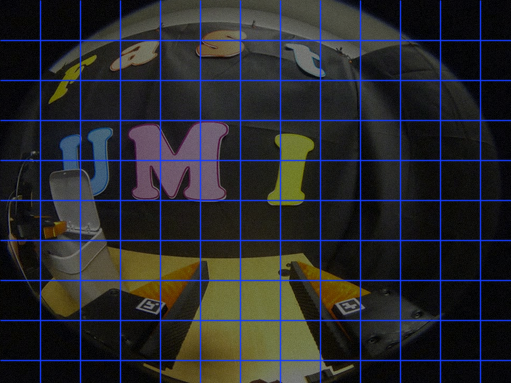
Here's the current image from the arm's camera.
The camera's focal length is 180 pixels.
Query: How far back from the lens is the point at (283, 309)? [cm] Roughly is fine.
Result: Roughly 40 cm.
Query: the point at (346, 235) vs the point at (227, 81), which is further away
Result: The point at (346, 235).
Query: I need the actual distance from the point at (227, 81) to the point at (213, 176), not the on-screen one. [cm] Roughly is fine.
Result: Roughly 43 cm.
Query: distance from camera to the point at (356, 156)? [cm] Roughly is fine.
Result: Roughly 72 cm.
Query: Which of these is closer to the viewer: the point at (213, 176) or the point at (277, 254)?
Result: The point at (213, 176).
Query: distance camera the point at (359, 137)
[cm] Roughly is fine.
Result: Roughly 70 cm.
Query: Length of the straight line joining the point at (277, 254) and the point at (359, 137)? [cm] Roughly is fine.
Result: Roughly 77 cm.
